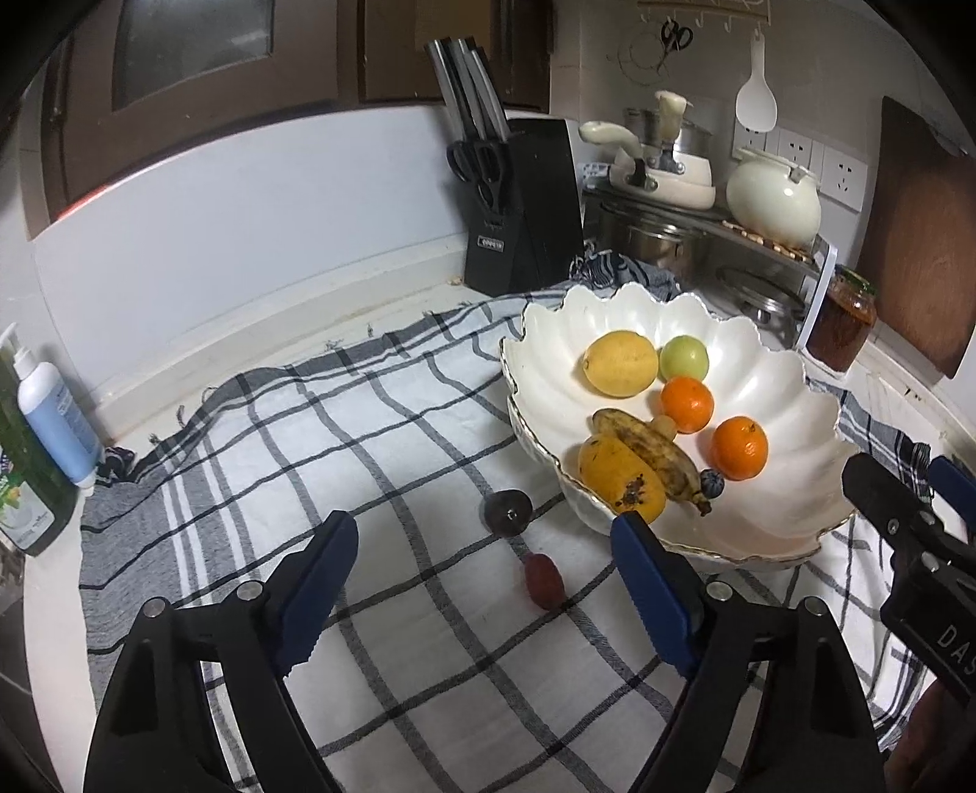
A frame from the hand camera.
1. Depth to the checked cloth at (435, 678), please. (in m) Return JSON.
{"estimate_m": 0.153}
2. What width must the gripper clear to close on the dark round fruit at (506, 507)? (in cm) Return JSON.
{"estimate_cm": 2.8}
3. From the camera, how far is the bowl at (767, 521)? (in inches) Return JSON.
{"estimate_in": 7.8}
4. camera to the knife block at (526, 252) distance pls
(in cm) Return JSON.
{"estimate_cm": 41.6}
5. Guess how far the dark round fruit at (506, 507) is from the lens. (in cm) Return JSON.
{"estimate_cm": 21.0}
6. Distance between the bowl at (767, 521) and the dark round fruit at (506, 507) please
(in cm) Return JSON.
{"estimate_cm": 18.5}
